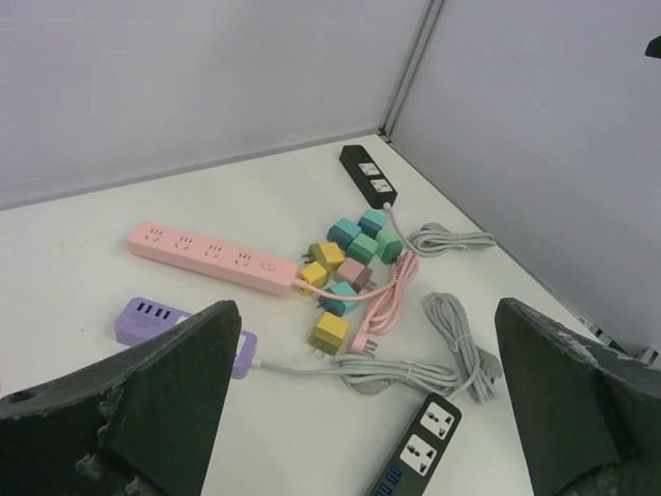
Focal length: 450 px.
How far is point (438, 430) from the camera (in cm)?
52.9
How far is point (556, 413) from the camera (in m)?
0.10
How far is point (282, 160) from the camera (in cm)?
85.0
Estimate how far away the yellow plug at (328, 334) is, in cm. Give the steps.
Physical span: about 4.8 cm
Edge pixels: (321, 349), (337, 317)
Apparent span = sqrt((337 - 321)^2 + (349 - 317)^2) = 36 px
Depth = focal length * physical span / apparent span = 450 * 4.8 / 36 = 60.0 cm
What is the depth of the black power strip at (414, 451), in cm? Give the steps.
Physical span: about 4.9 cm
Edge pixels: (399, 442), (436, 466)
Apparent span = sqrt((436 - 399)^2 + (466 - 442)^2) = 44 px
Depth = focal length * physical span / apparent span = 450 * 4.9 / 44 = 50.1 cm
